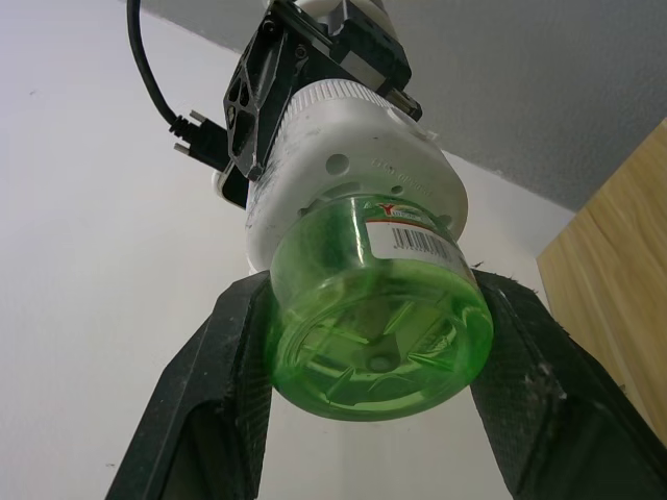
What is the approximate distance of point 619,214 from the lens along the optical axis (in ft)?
1.322

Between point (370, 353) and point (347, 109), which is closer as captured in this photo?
point (370, 353)

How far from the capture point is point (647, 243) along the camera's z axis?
0.350 m

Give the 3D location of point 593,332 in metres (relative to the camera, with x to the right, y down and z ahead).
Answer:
(0.232, 0.075, 0.364)

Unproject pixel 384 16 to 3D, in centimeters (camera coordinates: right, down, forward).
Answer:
(2.3, -10.7, 18.8)

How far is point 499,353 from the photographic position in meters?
0.074

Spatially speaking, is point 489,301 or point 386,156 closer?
point 489,301

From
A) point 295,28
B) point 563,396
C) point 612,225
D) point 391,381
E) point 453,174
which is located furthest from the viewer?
point 612,225

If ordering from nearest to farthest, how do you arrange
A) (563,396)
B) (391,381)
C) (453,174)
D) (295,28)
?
1. (563,396)
2. (391,381)
3. (453,174)
4. (295,28)

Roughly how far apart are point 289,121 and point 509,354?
0.079m

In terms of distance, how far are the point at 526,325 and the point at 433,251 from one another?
0.020m

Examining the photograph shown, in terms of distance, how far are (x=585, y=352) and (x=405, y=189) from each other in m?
0.054

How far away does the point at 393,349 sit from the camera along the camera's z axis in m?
0.077

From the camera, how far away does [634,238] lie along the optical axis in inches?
14.49

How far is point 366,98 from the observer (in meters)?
0.109

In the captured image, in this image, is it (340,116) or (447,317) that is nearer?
(447,317)

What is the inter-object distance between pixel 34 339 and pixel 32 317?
0.059 feet

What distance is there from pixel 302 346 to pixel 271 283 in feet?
0.051

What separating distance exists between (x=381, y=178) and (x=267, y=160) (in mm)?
33

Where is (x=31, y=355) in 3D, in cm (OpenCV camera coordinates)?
(-18.3, 6.5, 24.6)

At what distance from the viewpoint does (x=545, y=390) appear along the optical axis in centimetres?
6.1

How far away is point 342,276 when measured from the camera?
70mm

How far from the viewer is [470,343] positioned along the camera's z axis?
0.245 feet
